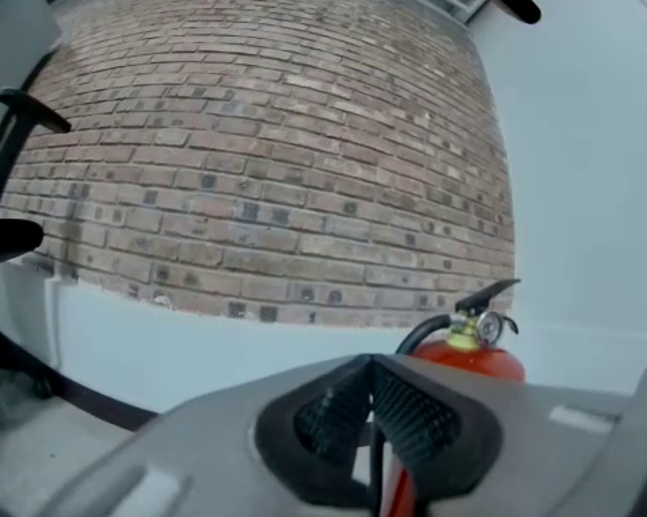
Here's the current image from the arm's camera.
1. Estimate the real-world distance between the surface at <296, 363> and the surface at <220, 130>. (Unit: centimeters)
63.3 cm.
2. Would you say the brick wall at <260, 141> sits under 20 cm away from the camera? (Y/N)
N.
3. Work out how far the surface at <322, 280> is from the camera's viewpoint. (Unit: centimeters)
50.8 cm.
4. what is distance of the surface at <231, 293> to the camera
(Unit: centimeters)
46.8 cm.
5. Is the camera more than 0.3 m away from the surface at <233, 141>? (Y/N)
Y.
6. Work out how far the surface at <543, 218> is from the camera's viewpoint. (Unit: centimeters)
53.3 cm.
